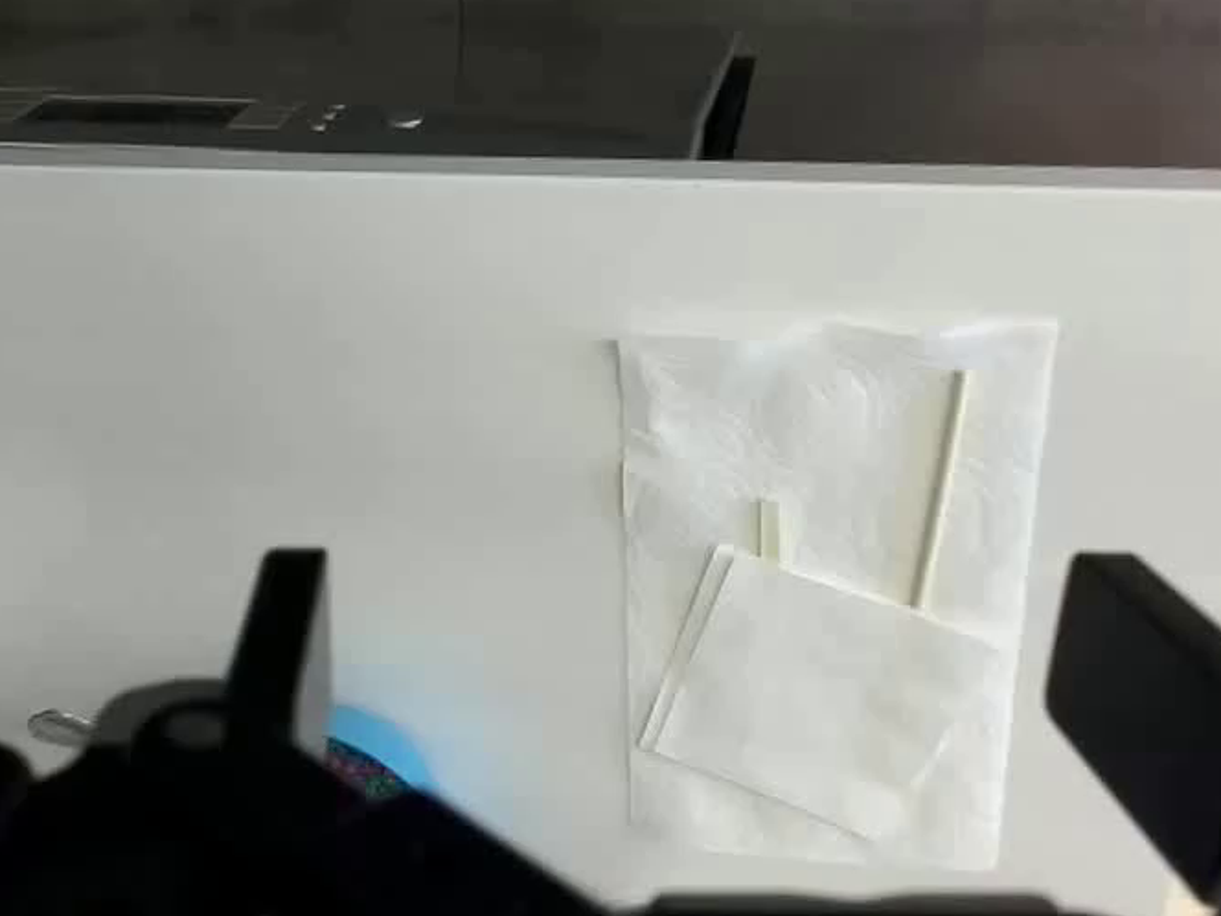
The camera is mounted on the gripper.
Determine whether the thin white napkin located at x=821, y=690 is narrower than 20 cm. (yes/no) yes
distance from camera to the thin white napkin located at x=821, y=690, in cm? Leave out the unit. 63.4
